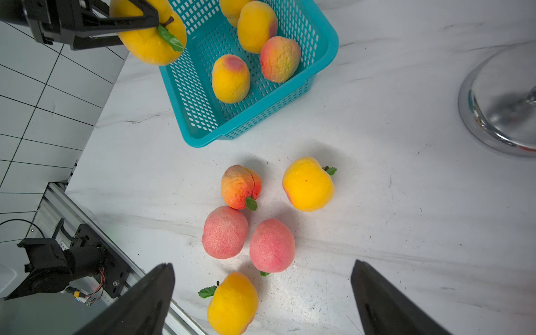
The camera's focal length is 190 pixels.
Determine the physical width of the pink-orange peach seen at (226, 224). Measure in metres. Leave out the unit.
0.069
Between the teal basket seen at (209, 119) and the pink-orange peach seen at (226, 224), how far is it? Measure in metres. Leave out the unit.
0.197
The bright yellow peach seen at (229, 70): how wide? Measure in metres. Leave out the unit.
0.068
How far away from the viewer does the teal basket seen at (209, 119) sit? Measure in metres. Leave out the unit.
0.376
